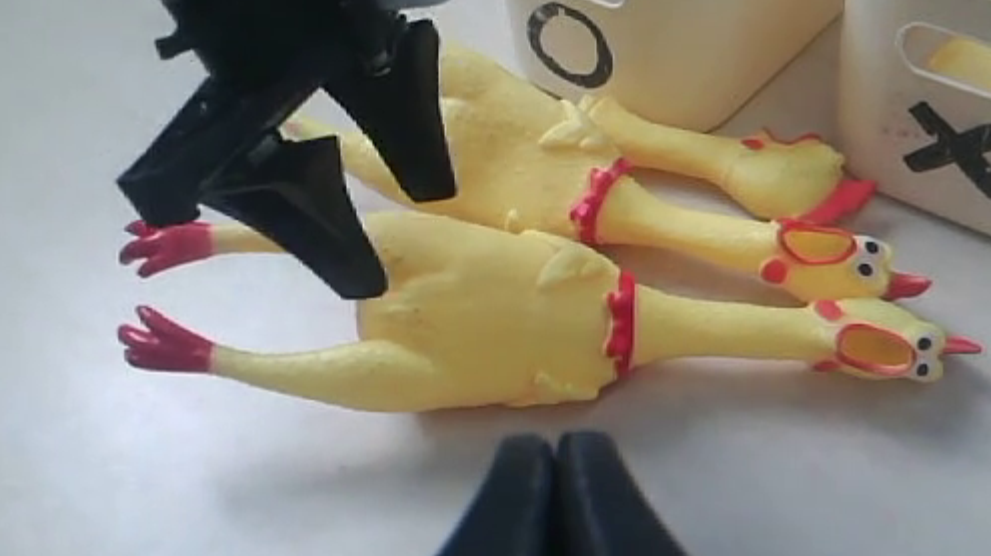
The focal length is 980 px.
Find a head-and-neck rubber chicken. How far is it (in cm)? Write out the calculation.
Pixel: (489, 315)
Edges: (549, 235), (549, 403)
Span in the image = 403 - 235 = 168 px
True span ≈ 7.5 cm
Depth = focal length · true span / span in the image = 980 · 7.5 / 168 = 43.8 cm
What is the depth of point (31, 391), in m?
0.50
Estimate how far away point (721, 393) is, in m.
0.46
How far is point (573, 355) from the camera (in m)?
0.43
